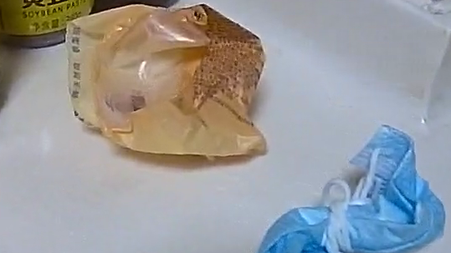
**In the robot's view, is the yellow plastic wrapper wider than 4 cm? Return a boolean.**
true

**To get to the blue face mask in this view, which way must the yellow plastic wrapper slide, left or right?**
right

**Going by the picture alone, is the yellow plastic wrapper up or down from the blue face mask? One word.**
up

